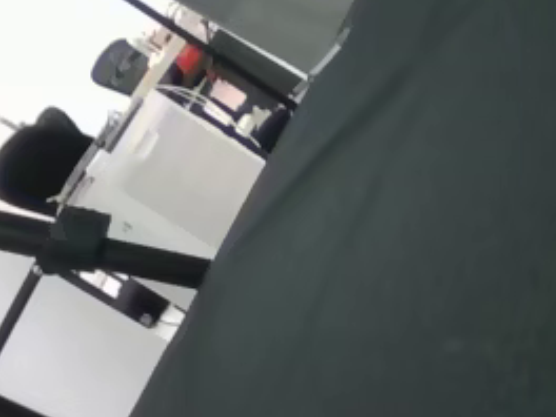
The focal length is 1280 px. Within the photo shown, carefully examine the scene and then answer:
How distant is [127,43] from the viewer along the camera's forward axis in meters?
7.11

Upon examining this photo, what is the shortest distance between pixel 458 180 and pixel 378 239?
54 mm

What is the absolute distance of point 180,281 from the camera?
775 millimetres

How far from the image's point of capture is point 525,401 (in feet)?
0.82

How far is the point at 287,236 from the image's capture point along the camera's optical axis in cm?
58.0

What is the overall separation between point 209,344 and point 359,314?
211 mm

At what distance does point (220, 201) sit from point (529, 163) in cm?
249.9

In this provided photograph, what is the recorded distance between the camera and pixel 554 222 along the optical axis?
0.29 m

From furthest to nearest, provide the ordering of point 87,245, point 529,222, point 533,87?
point 87,245 → point 533,87 → point 529,222

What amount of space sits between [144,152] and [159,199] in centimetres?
10.5

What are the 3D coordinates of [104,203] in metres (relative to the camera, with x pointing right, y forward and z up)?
(-0.366, 2.741, 0.012)

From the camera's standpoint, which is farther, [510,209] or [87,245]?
[87,245]

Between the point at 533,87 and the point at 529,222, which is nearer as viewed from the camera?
the point at 529,222

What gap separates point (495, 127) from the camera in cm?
37.7

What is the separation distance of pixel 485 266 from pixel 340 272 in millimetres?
138

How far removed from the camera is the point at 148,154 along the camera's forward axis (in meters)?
2.78

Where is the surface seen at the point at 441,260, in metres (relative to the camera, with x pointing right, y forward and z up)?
(0.045, 0.352, -0.014)

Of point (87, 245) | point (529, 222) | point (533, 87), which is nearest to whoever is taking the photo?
point (529, 222)

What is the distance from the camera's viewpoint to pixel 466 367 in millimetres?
288

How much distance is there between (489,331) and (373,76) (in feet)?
1.14

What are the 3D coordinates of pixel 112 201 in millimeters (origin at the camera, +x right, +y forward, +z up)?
(-348, 2741, 16)

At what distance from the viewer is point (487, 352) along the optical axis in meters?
0.28

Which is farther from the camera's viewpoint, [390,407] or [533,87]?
[533,87]
